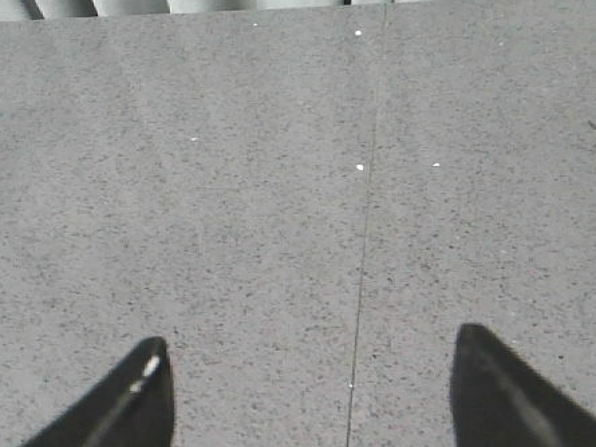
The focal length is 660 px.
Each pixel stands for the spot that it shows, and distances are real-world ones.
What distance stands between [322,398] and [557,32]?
0.399 metres

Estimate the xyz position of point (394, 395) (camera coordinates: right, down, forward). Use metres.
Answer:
(0.056, 0.099, 0.386)

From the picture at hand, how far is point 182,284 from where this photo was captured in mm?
460

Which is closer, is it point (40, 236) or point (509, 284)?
point (509, 284)

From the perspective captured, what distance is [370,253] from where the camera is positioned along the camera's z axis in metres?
0.455

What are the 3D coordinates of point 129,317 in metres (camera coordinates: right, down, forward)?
(-0.113, 0.063, 0.449)

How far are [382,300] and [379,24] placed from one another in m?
0.317

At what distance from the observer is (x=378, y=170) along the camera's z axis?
506 millimetres

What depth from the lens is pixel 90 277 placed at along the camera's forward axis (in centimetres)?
47.6

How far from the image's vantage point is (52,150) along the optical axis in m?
0.577

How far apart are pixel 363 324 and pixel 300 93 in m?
0.246

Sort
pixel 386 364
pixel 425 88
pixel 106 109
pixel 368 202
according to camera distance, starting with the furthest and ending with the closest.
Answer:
pixel 106 109
pixel 425 88
pixel 368 202
pixel 386 364

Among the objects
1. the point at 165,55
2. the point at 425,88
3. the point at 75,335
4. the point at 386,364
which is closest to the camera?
the point at 386,364

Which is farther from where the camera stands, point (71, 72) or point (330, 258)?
point (71, 72)

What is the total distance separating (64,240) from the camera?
50.4cm

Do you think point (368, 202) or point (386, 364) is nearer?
point (386, 364)

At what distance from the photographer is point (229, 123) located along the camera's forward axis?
56.7cm

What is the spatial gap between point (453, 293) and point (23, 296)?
0.298 m

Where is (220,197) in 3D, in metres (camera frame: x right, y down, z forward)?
(-0.060, -0.020, 0.511)

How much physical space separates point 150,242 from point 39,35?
34.7 centimetres

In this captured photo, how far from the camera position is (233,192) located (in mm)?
513

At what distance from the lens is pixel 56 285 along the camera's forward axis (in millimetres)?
476

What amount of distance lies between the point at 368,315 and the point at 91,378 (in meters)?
0.179
